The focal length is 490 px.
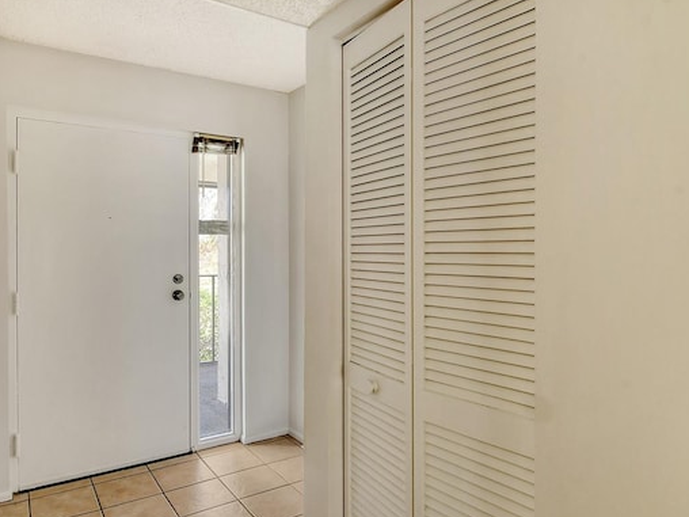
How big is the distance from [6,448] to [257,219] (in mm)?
1793

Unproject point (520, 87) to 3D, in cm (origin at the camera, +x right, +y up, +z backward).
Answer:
(38, 37, -108)

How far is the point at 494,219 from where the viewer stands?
115cm

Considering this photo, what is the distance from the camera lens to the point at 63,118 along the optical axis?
254 centimetres

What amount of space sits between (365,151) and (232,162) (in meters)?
1.74

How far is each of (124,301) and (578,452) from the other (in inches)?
96.1

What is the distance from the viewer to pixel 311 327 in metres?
1.85

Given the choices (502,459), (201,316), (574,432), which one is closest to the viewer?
(574,432)

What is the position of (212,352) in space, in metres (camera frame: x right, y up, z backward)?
(-0.85, -0.60, -3.13)

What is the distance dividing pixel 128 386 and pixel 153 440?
0.37 meters

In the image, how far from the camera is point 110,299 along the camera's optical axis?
2.67 m

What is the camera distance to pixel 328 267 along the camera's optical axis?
1.73m

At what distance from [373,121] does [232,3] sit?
697mm

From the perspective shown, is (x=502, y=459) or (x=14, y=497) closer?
(x=502, y=459)

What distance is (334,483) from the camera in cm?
170

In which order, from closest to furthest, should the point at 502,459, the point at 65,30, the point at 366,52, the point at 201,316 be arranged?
the point at 502,459 < the point at 366,52 < the point at 65,30 < the point at 201,316

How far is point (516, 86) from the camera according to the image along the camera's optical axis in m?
1.09

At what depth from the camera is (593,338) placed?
2.99 feet

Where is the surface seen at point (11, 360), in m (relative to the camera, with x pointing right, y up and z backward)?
(-1.66, -0.51, -2.40)

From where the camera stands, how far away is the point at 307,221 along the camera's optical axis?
1847 millimetres

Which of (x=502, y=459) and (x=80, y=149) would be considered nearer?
(x=502, y=459)

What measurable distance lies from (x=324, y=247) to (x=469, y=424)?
802 millimetres

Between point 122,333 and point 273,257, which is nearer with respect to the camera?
point 122,333
